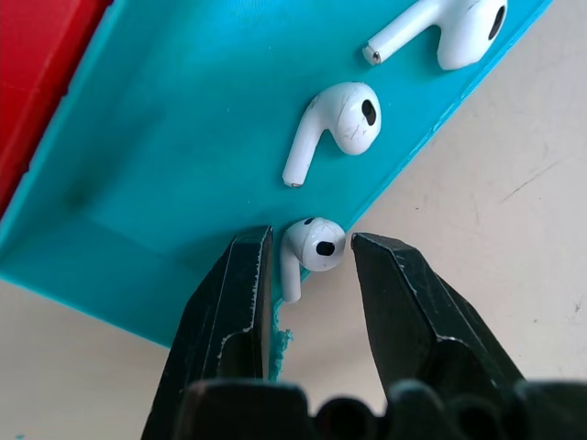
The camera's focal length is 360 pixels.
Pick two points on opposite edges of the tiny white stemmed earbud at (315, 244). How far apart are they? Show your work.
Actual size ~ 2.2 cm
Edge pixels: (281, 275), (337, 225)
Apparent size = sqrt((337 - 281)**2 + (275 - 225)**2) = 75 px
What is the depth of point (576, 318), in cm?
13.6
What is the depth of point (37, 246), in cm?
7.9
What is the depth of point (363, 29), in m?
0.084
